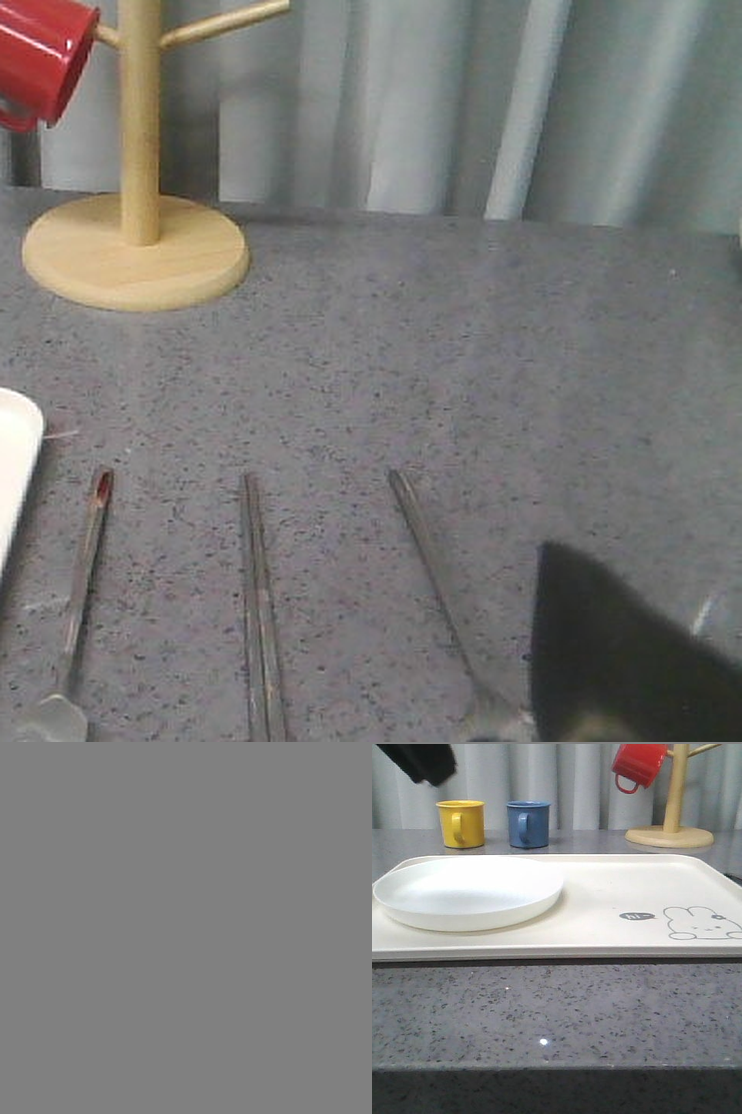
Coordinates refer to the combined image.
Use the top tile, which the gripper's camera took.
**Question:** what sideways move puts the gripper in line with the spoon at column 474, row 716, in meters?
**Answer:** 0.081 m right.

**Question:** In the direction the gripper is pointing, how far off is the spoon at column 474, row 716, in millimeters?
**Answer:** About 182 mm.

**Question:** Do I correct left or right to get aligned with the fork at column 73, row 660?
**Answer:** Left.

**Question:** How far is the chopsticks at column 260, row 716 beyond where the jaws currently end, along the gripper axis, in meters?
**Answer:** About 0.176 m.

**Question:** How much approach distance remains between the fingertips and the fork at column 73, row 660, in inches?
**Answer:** About 7.7 in.

